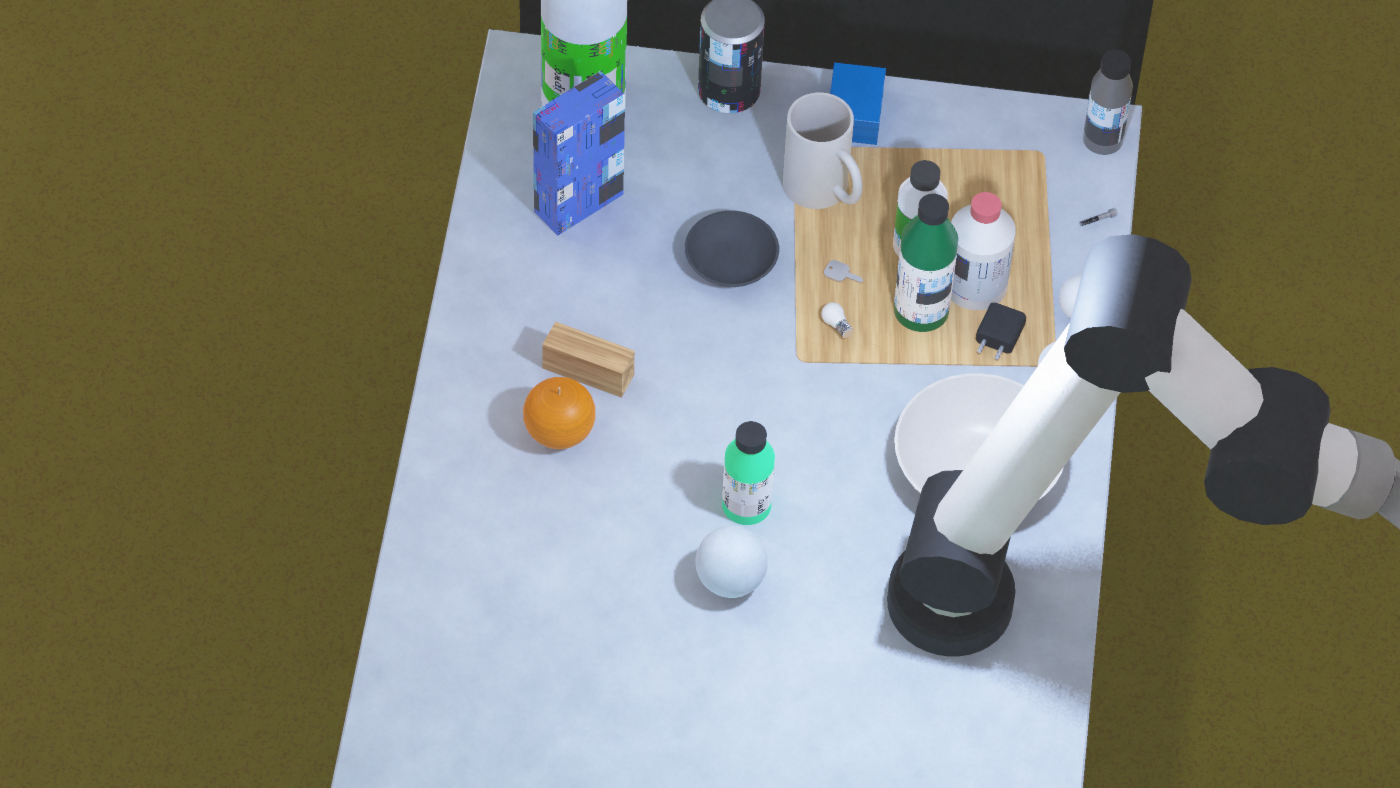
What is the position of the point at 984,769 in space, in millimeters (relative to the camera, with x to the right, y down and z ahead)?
(268, 354, 3858)

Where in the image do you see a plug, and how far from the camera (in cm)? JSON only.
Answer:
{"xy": [1000, 328], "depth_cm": 412.2}

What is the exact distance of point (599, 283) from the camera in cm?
417.2

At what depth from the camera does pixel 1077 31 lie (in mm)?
4640

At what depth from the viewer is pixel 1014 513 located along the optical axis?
3752mm

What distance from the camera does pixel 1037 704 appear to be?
3900 mm

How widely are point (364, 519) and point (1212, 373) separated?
1.54 meters

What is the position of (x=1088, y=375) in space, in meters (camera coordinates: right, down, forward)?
(0.334, -0.016, 3.520)

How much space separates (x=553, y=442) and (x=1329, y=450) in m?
0.85

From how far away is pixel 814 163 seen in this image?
4.17 meters

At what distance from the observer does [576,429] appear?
401.1 centimetres

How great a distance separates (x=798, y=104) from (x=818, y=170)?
70mm

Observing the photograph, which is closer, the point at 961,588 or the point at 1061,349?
the point at 1061,349

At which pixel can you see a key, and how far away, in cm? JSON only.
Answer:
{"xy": [840, 272], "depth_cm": 418.1}

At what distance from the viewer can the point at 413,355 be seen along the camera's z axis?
4.91 metres

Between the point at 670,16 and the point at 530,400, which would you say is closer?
the point at 530,400

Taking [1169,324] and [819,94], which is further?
[819,94]

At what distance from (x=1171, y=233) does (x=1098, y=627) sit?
1.919ft

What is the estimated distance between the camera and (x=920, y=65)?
472.5 centimetres
